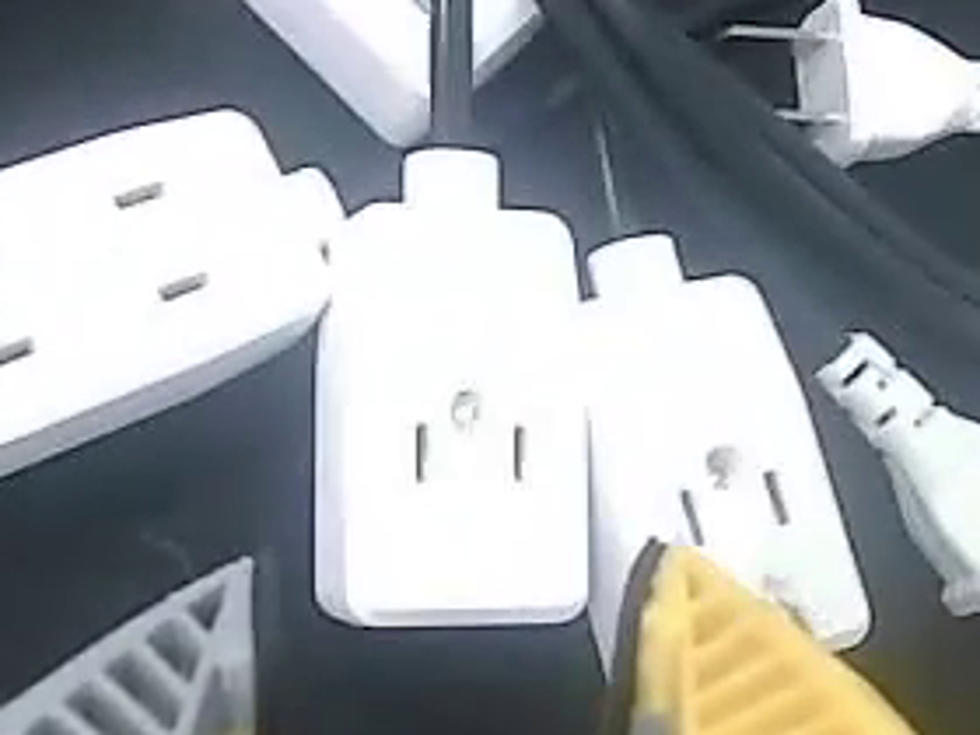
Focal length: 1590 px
Prompt: When the wrist drifts right in the image from above the socket at [453, 439], is it going away from or toward the blocky plastic outlet sockets at [92, 281]? Answer in JSON.
Response: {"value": "away from"}

Prompt: If an object at the centre and the blocky plastic outlet sockets at [92, 281] were listed from right to left, would the blocky plastic outlet sockets at [92, 281] be listed after or before the centre object? Answer in JSON.
Response: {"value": "after"}

Prompt: If I drag the socket at [453, 439] straight toward the loose two-prong plugs at [946, 484], which way does it move in the image, right or left? Answer in JSON.
Response: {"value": "right"}

